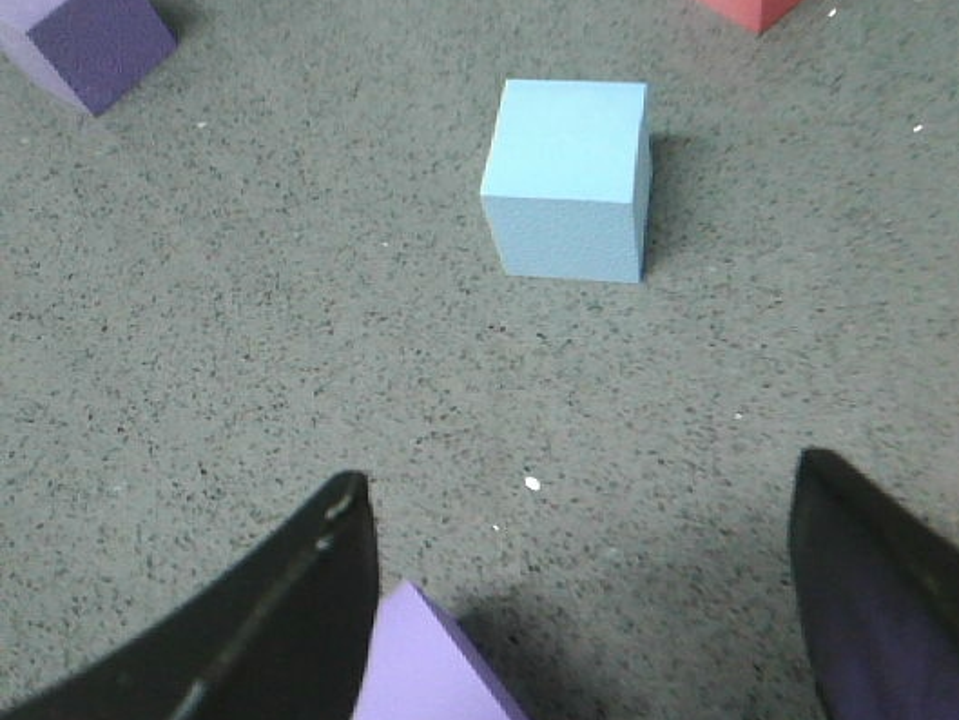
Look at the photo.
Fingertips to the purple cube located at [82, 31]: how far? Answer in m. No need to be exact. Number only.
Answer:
0.44
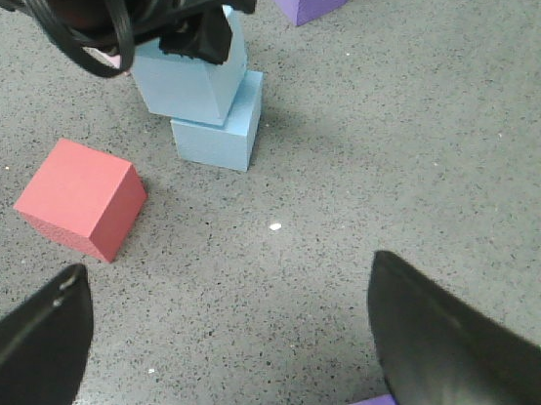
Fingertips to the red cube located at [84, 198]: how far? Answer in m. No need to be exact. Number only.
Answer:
0.24
